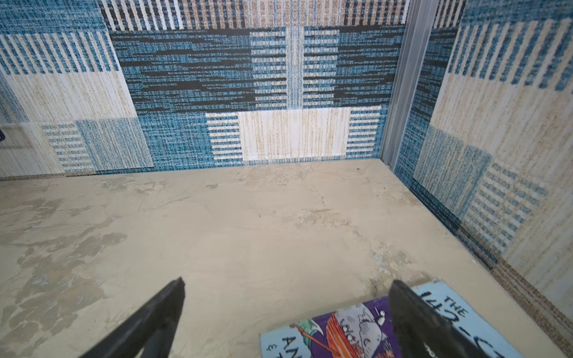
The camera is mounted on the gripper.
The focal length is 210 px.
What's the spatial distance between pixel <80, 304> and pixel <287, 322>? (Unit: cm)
22.7
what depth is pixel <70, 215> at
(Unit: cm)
34.5
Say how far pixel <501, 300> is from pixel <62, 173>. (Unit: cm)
79.8
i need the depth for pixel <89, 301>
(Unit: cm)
23.0
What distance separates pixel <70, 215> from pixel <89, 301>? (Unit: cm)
19.5
